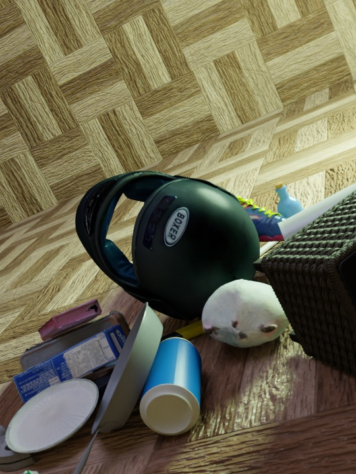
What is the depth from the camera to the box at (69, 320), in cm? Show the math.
Edges: (39, 333), (99, 306)
True span across the view ≈ 12.9 cm
Apparent span = √((99 − 39)² + (333 − 306)²) = 66 px
Focal length ≈ 600 px
Depth = focal length × true span ÷ apparent span = 600 × 12.9 ÷ 66 = 117.3 cm
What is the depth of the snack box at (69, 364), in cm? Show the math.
Edges: (18, 391), (126, 338)
True span across the view ≈ 21.0 cm
Apparent span = √((126 − 18)² + (391 − 338)²) = 120 px
Depth = focal length × true span ÷ apparent span = 600 × 21.0 ÷ 120 = 105.0 cm
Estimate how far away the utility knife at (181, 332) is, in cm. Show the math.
Edges: (105, 368), (202, 324)
True span across the view ≈ 18.6 cm
Apparent span = √((202 − 105)² + (368 − 324)²) = 107 px
Depth = focal length × true span ÷ apparent span = 600 × 18.6 ÷ 107 = 104.3 cm
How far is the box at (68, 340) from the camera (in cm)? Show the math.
Edges: (19, 358), (126, 321)
True span across the view ≈ 21.1 cm
Apparent span = √((126 − 19)² + (358 − 321)²) = 113 px
Depth = focal length × true span ÷ apparent span = 600 × 21.1 ÷ 113 = 112.0 cm
